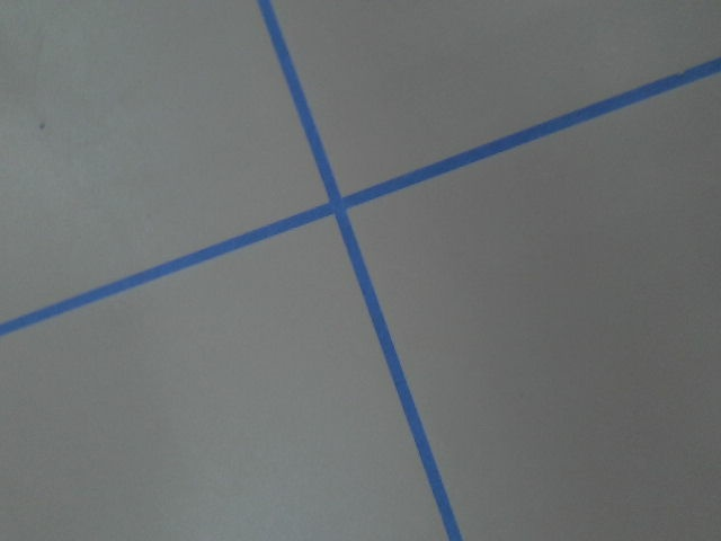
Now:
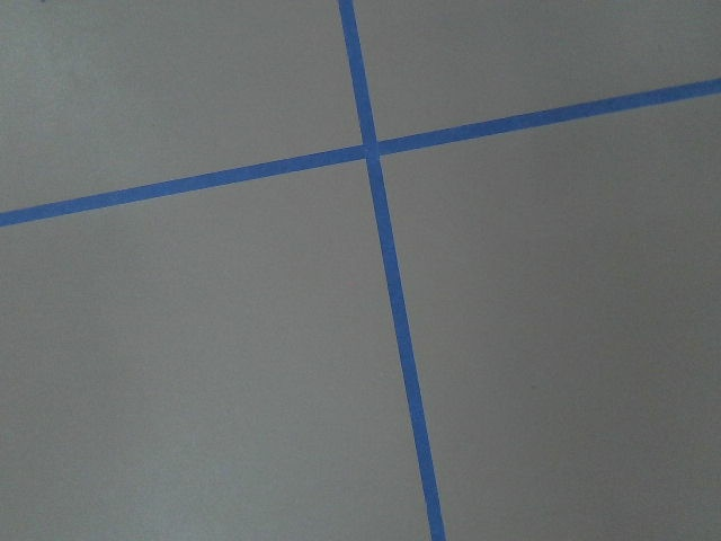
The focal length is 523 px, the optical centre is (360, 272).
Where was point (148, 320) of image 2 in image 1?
[169, 386]
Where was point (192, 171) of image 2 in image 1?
[187, 250]
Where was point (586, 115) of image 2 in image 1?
[524, 141]
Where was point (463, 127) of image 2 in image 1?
[415, 172]
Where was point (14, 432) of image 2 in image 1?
[69, 502]
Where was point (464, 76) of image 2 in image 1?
[409, 126]
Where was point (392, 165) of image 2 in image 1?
[358, 215]
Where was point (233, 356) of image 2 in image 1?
[247, 407]
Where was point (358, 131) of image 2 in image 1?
[324, 191]
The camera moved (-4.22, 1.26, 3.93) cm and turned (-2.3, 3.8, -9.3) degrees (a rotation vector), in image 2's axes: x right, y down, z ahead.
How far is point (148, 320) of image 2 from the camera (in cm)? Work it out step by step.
In image 1: (169, 386)
Lens distortion: small
Without the rotation = (169, 386) rotated by (2.3, -3.8, 9.3) degrees = (116, 331)
Shift in x = 116 - 148 = -32 px
Pixels from centre = 116 - 360 = -244 px
Depth = (focal length × move right - pixels from centre × move ahead) / shift = (523 × (-4.22) - (-244) × 3.93) / (-32) = (-2207.06 - (-958.92)) / (-32) = -1248.14 / (-32) = 39.0 cm
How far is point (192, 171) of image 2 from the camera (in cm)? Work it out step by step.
In image 1: (187, 250)
Lens distortion: small
Without the rotation = (187, 250) rotated by (2.3, -3.8, 9.3) degrees = (155, 197)
Shift in x = 155 - 192 = -37 px
Pixels from centre = 155 - 360 = -205 px
Depth = (focal length × move right - pixels from centre × move ahead) / shift = (523 × (-4.22) - (-205) × 3.93) / (-37) = (-2207.06 - (-805.65)) / (-37) = -1401.41 / (-37) = 37.9 cm
